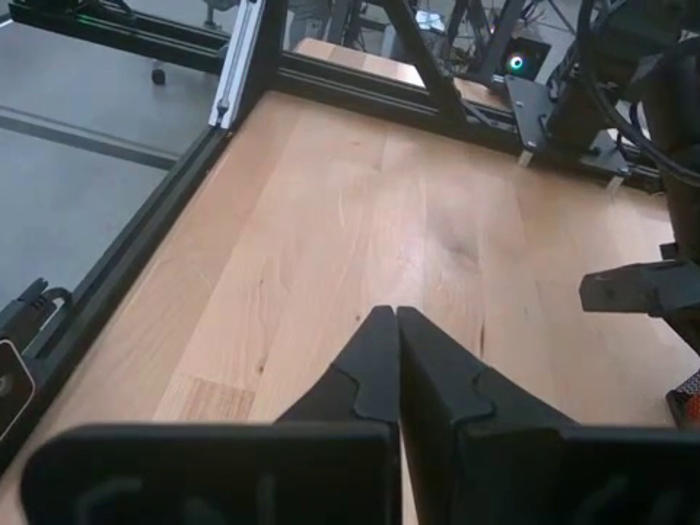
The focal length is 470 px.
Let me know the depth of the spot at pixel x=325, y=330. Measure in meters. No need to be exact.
About 0.30 meters.
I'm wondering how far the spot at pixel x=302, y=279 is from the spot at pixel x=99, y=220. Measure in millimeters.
Roughly 1364 millimeters.
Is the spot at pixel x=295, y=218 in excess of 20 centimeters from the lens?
Yep
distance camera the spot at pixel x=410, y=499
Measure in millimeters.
Roughly 238 millimeters from the viewpoint.
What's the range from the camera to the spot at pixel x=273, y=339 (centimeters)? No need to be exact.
29 centimeters.
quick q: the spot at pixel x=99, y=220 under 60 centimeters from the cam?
Nope
